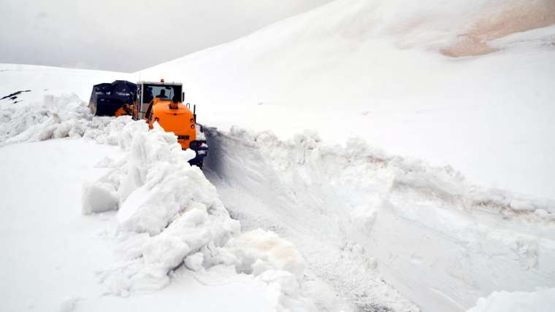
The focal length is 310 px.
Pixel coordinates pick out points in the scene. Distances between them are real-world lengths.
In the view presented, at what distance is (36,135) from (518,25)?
16.7 meters

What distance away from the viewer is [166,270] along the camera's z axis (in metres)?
2.45

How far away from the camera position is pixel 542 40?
384 inches

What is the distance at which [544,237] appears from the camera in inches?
127

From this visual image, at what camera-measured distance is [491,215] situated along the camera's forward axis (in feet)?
12.1

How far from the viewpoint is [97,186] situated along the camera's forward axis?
3.50 m

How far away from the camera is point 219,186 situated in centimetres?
817

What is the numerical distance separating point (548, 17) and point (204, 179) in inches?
517

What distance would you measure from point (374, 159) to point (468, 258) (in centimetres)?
199

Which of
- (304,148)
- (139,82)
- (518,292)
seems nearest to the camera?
(518,292)

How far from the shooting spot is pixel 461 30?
525 inches

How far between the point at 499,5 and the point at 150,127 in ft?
49.6

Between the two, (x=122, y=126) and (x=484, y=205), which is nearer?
(x=484, y=205)

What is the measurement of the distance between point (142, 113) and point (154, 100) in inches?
33.5

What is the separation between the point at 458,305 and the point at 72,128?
10.4 m

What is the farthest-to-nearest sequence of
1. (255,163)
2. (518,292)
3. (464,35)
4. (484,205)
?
(464,35), (255,163), (484,205), (518,292)

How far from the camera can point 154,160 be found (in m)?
4.17

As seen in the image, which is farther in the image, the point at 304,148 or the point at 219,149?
the point at 219,149

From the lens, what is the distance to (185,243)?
99.2 inches

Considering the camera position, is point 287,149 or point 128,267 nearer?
point 128,267

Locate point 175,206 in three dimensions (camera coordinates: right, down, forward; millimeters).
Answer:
(-1062, 529, 3182)

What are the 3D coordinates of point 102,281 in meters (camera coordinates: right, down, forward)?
(-1.36, 0.97, 2.37)

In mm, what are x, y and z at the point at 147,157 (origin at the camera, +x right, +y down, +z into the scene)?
(-1785, 15, 4180)
